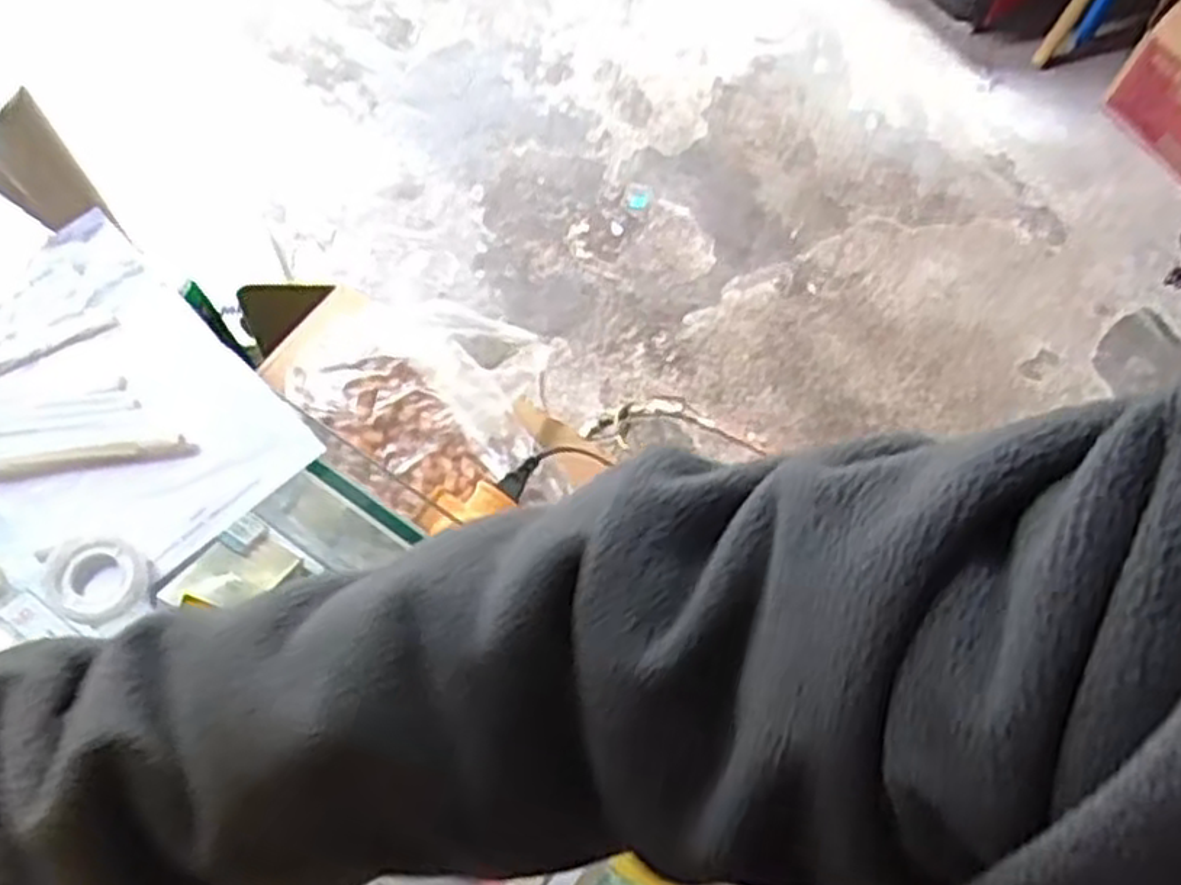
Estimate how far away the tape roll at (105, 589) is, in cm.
48.6
